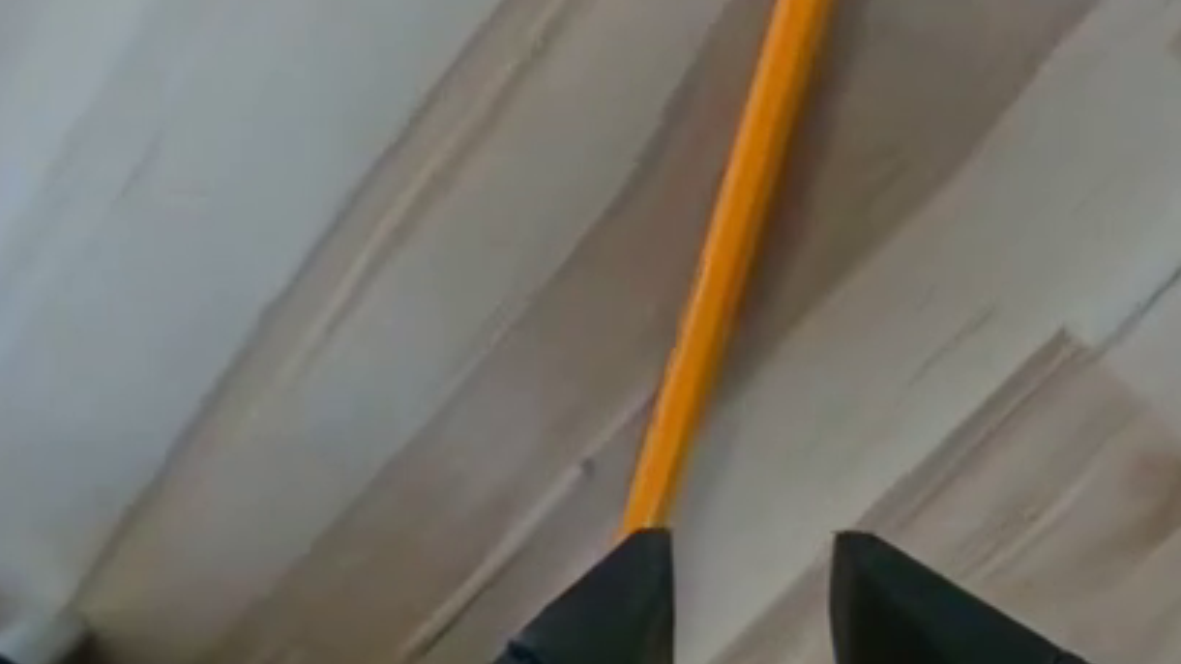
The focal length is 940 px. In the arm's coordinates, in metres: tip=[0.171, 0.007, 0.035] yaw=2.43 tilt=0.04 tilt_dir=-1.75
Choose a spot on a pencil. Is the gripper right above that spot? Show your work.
Pencil: pixel (741, 187)
Where the gripper would land: (749, 423)
Error right in the image ≈ -0.002 m
Error up in the image ≈ 0.041 m
Image right, in the arm's axes = (cos(yaw), sin(yaw)) = (cos(2.43), sin(2.43)) = (-0.757, 0.653)
Image up, in the arm's axes = (-sin(yaw), cos(yaw)) = (-0.653, -0.757)
Move = error right * image right + error up * image up = -0.002 * (-0.757, 0.653) + 0.041 * (-0.653, -0.757) = (-0.025, -0.032) m
Goal = tip + move = (0.171, 0.007) + (-0.025, -0.032) = (0.146, -0.025) m
Distance to move = sqrt((-0.025)^2 + (-0.032)^2) = 0.041 m
Lined up (within 0.02 m)? 0.041 >= 0.02, so no
